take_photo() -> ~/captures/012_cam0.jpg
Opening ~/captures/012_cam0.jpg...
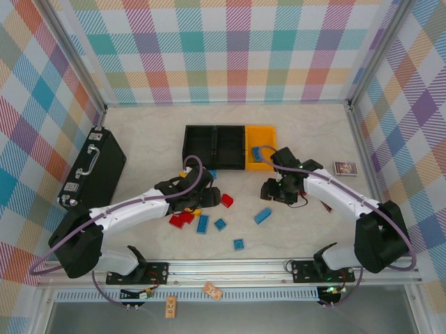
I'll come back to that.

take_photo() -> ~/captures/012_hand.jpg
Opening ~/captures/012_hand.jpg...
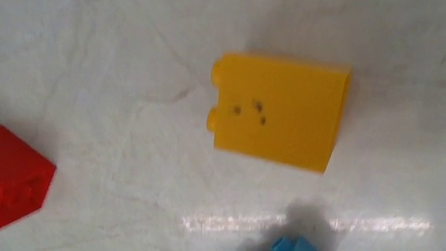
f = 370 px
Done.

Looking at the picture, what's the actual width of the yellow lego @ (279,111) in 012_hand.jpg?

1.5 inches

